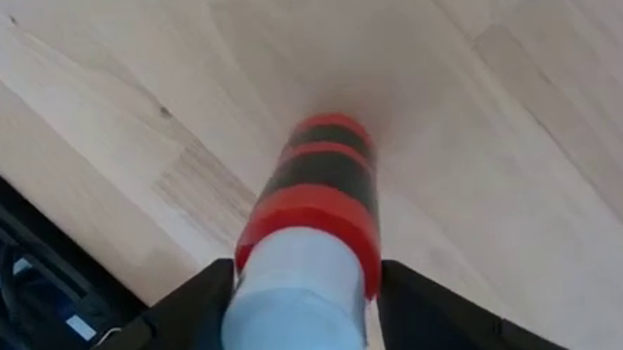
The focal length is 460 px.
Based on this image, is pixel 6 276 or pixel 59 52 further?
pixel 6 276

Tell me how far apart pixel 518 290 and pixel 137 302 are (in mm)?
178

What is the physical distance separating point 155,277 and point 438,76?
156mm

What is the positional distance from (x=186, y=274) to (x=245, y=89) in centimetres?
9.7

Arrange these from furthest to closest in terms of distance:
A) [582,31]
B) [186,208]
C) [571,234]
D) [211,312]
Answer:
[186,208] → [571,234] → [582,31] → [211,312]

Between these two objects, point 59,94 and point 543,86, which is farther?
point 59,94

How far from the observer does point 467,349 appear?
0.225ft

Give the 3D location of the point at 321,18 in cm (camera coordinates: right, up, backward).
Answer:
(0.3, 5.1, -15.5)

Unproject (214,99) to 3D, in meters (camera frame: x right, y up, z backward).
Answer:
(-0.037, 0.029, -0.172)

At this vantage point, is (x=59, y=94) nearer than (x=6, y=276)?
Yes

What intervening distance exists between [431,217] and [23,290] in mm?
191

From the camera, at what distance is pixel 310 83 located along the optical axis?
0.164m

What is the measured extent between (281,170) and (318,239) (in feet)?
0.117

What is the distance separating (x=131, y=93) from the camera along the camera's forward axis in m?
0.177

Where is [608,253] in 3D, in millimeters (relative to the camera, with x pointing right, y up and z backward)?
(105, -28, -171)

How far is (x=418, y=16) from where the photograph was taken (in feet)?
0.492

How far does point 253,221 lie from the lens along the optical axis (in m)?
0.104

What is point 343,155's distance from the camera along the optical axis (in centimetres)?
13.3

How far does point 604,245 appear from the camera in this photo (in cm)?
17.0

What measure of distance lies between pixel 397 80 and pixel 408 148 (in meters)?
0.025

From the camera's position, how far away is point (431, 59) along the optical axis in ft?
0.507

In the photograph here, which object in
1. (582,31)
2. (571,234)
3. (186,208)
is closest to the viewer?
(582,31)

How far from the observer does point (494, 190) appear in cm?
16.9
